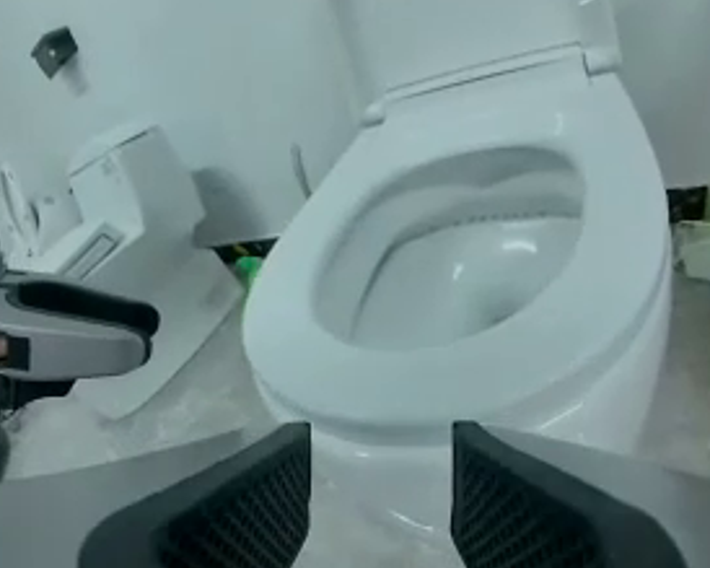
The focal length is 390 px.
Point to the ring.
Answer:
[301, 309]

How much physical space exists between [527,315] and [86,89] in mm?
1702

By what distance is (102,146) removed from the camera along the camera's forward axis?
929mm

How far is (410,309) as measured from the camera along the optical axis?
520mm

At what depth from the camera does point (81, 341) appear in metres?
0.186

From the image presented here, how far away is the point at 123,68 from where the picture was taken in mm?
1103

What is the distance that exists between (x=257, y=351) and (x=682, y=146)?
909mm

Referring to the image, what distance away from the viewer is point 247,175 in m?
1.198

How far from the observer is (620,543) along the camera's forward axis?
0.157ft

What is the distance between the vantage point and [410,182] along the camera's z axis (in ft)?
1.530

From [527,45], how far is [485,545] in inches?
22.62

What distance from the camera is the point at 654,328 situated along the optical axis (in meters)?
0.170

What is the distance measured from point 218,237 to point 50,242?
27.25 inches

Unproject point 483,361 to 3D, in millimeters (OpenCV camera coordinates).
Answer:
(61, 38, 183)

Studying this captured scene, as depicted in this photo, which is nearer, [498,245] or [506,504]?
[506,504]

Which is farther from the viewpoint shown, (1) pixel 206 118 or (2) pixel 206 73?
(1) pixel 206 118

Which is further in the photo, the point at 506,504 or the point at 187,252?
the point at 187,252

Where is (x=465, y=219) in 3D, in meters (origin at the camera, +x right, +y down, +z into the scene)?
(0.153, -0.088, 0.524)
